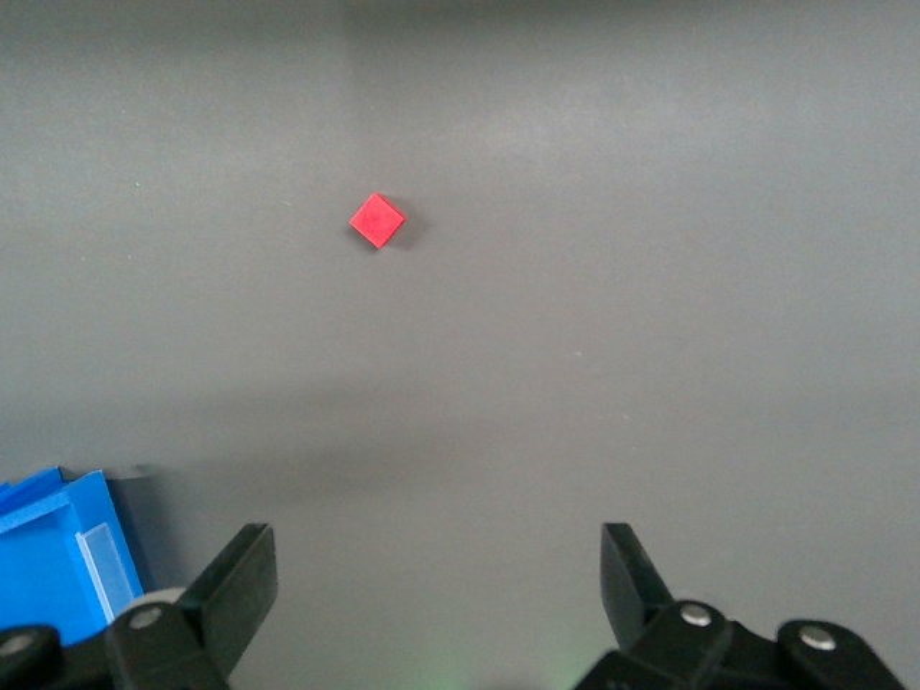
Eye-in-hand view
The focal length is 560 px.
Would cropping away the right half of this picture keep the part of the bin at pixel (59, 555) in view?
yes
Suppose the planner flips the frame vertically. Which side, left or right, holds the bin at pixel (59, 555)?
left
